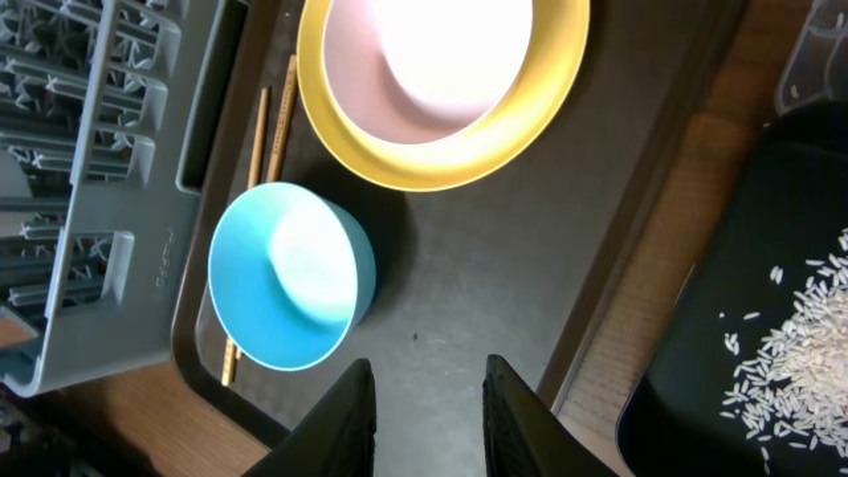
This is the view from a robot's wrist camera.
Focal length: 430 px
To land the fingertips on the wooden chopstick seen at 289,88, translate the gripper 0.097 metres left, 0.040 metres up and 0.257 metres forward.
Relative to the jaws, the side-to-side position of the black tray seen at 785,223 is 0.177 metres right.
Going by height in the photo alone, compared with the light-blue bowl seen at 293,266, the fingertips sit lower.
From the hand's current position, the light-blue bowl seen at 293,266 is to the left.
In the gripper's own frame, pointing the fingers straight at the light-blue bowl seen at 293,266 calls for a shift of 0.096 metres left and 0.083 metres down.
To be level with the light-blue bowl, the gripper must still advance 0.211 metres.
